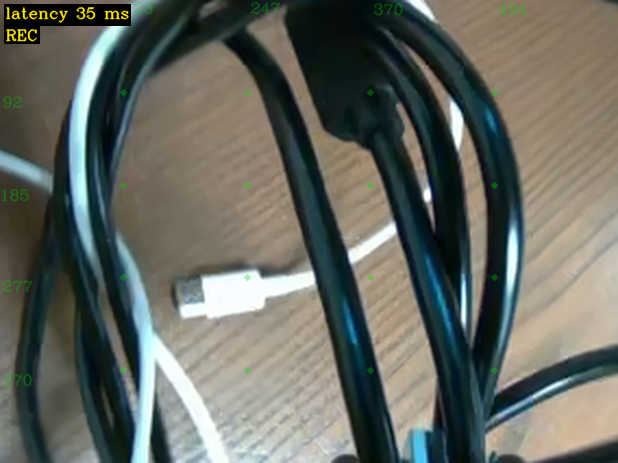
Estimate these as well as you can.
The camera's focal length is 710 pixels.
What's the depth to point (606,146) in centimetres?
29.5 cm.
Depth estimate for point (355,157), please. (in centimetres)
23.7 cm.
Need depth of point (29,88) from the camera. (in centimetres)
19.6 cm.
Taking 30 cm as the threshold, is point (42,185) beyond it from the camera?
No.
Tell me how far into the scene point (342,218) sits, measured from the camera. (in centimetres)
23.2 cm.
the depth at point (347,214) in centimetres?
23.3 cm.
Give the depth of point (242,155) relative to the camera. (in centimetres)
22.0 cm.
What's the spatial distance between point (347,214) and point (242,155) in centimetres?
3.9 cm.
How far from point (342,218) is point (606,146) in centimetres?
13.8 cm.
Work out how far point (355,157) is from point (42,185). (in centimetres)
9.4 cm.
